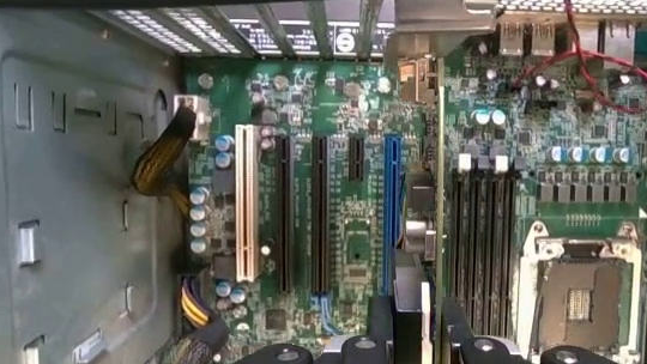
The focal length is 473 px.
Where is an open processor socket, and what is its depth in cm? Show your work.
Position in the image: (579, 302)
Endpoints: (513, 292), (640, 295)
Span in the image = sqrt((640 - 513)^2 + (295 - 292)^2) = 127 px
Physical span ≈ 8.0 cm
Depth = focal length * physical span / span in the image = 473 * 8.0 / 127 = 29.8 cm
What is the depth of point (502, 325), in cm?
28.2
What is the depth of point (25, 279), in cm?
14.8
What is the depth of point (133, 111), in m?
0.220
